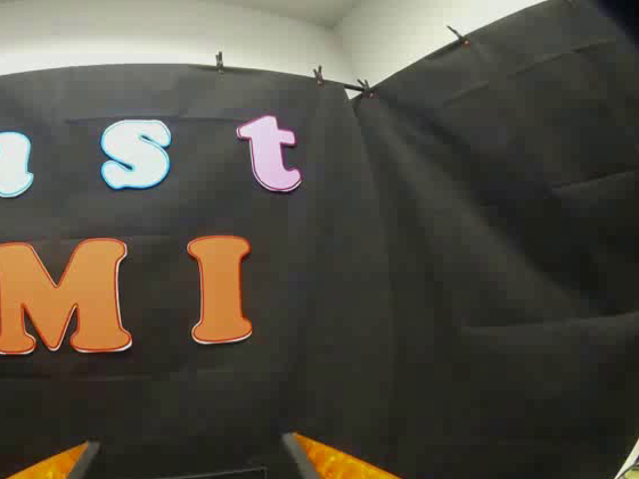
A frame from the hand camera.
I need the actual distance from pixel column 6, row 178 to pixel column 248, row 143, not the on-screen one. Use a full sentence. The distance from pixel column 6, row 178 to pixel column 248, row 143 is 0.739 meters.
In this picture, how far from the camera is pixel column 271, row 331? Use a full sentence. The distance from the camera to pixel column 271, row 331 comes out to 0.985 meters.
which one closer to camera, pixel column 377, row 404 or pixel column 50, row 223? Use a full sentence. Between pixel column 377, row 404 and pixel column 50, row 223, the one more in the foreground is pixel column 50, row 223.
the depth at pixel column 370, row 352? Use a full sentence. In this image, the depth of pixel column 370, row 352 is roughly 1.115 meters.
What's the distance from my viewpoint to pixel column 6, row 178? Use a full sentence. Measured from the camera, pixel column 6, row 178 is 0.718 meters away.
